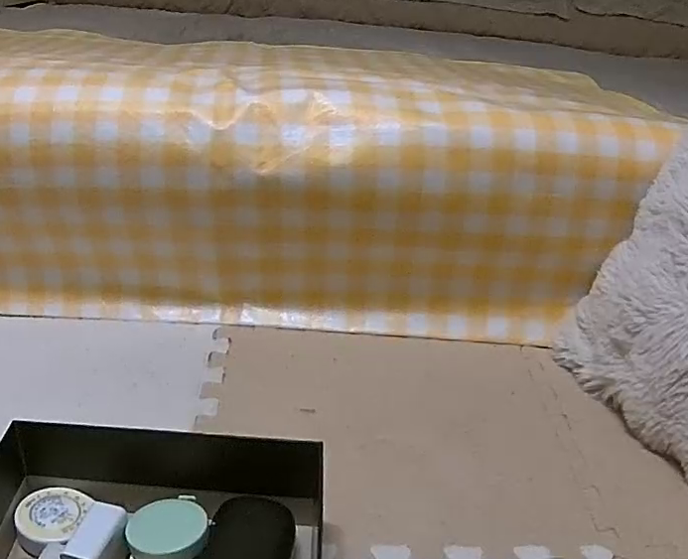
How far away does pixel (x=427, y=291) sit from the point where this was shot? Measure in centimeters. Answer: approximately 69.0 cm
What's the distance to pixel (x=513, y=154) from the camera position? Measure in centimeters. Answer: approximately 61.5 cm
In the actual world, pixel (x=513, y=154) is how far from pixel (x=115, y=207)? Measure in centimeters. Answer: approximately 34.4 cm
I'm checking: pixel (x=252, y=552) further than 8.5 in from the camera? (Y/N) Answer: Y
